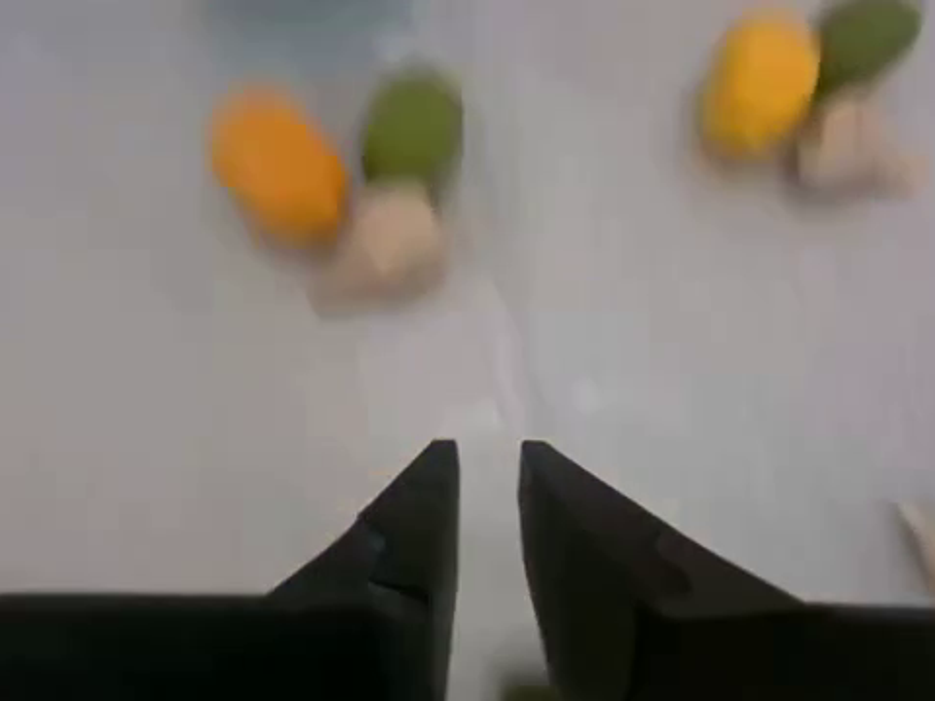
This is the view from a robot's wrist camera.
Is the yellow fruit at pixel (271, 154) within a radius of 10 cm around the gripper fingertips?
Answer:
No.
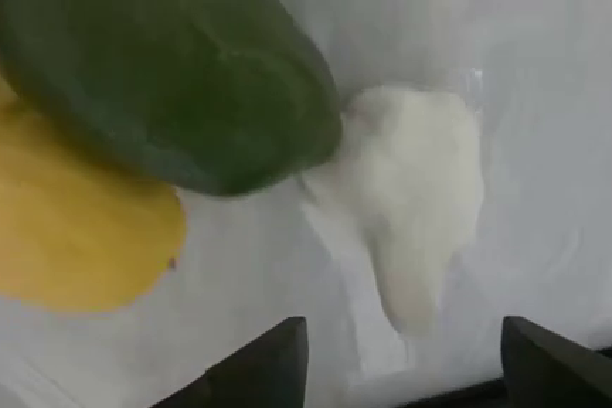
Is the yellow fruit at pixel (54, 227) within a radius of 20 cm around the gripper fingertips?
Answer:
Yes.
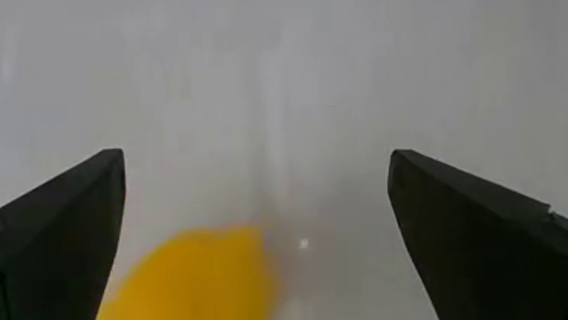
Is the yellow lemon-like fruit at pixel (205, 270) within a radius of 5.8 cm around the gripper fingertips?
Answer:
No.
